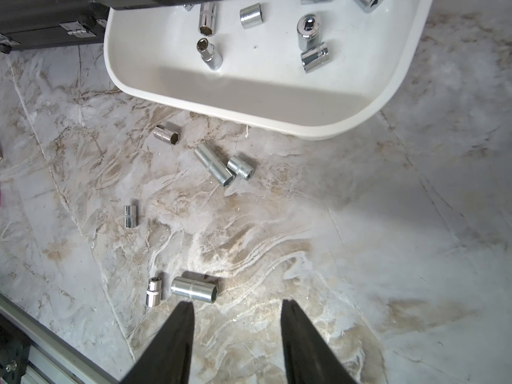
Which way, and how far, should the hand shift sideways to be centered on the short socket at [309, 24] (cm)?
right 5.8 centimetres

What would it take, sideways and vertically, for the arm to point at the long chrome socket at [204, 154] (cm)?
left 3.6 centimetres, then up 1.6 centimetres

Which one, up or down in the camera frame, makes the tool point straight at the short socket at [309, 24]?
up

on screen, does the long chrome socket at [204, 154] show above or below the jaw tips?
above

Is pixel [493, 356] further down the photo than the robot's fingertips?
yes

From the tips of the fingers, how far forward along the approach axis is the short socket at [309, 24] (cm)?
about 16.3 centimetres

